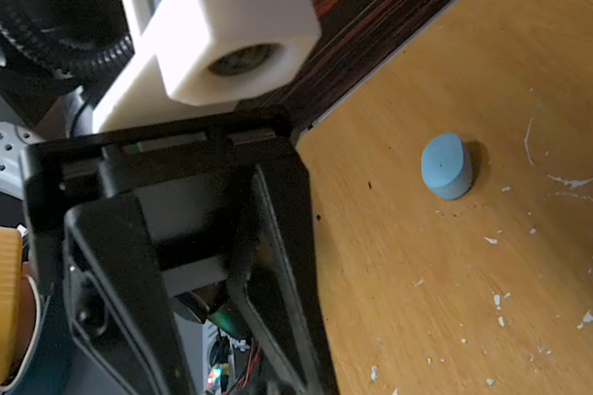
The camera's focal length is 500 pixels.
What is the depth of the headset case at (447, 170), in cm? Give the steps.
Real size ≈ 5.9 cm
Edge pixels: (440, 134), (453, 200)
Apparent size = sqrt((453 - 440)^2 + (200 - 134)^2) = 67 px
Depth = focal length * real size / apparent size = 500 * 5.9 / 67 = 44.0 cm
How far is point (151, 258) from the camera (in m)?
0.154
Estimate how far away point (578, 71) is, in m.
0.437
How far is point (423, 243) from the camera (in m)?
0.438
